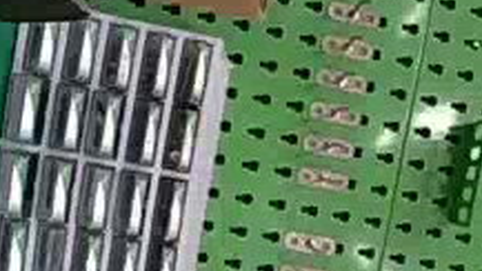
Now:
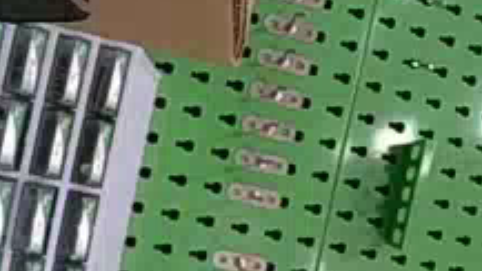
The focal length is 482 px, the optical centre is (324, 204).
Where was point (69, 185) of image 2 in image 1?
[161, 171]
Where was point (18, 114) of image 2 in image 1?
[115, 106]
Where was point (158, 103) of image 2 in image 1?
[230, 93]
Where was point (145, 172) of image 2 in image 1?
[220, 159]
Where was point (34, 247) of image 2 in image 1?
[132, 229]
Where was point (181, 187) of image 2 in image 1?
[253, 173]
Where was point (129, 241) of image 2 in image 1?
[207, 224]
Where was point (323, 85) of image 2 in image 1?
[386, 69]
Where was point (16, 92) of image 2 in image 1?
[112, 86]
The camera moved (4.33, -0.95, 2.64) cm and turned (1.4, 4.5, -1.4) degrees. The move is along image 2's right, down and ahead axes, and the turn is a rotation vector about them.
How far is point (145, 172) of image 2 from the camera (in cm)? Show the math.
In image 1: (220, 159)
Lens distortion: small
With the camera's turn undone = (220, 159) rotated by (-1.4, -4.5, 1.4) degrees = (181, 167)
Parallax in x = 181 - 145 = 36 px
Pixels from centre = 181 - 324 = -143 px
Depth = (focal length × move right - pixels from centre × move ahead) / parallax = (482 × 4.33 - (-143) × 2.64) / 36 = (2087.06 - (-377.52)) / 36 = 2464.58 / 36 = 68.5 cm
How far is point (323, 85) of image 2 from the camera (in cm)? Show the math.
In image 1: (386, 69)
Lens distortion: small
With the camera's turn undone = (386, 69) rotated by (-1.4, -4.5, 1.4) degrees = (351, 84)
Parallax in x = 351 - 323 = 28 px
Pixels from centre = 351 - 324 = 27 px
Depth = (focal length × move right - pixels from centre × move ahead) / parallax = (482 × 4.33 - 27 × 2.64) / 28 = (2087.06 - 71.28) / 28 = 2015.78 / 28 = 72.0 cm
